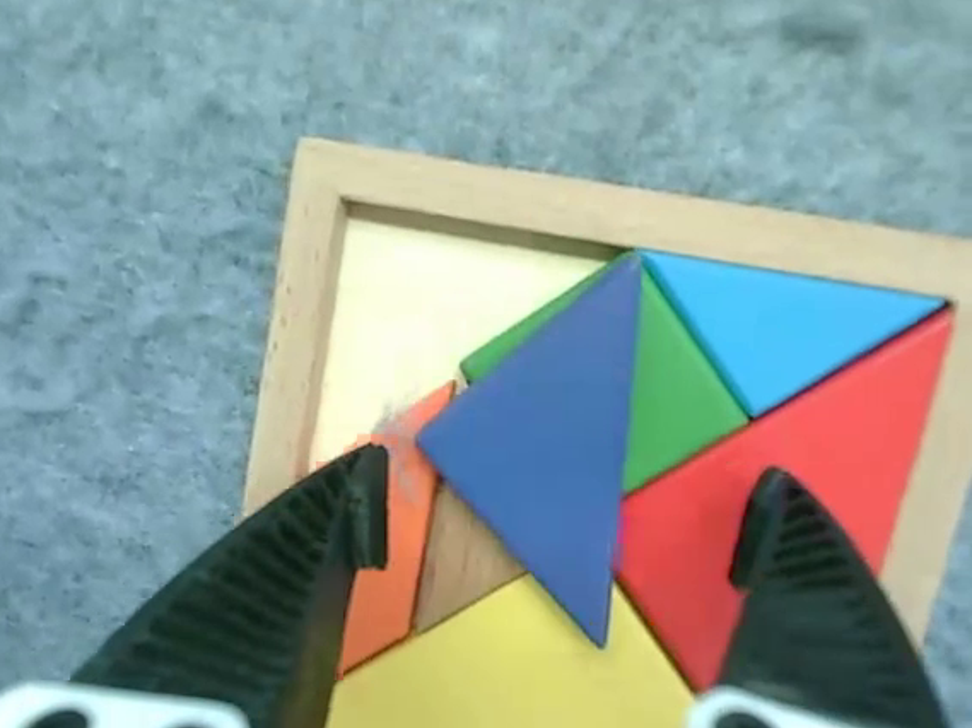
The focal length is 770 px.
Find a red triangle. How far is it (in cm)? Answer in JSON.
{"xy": [810, 462], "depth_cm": 12.6}
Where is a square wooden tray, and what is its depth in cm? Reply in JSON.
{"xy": [327, 197], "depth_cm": 13.4}
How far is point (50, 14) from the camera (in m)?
0.148
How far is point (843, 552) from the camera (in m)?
0.097
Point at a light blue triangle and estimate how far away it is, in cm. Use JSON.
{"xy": [776, 334], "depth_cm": 12.4}
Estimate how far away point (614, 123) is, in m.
0.134
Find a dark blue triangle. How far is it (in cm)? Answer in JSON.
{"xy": [554, 429], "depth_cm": 12.4}
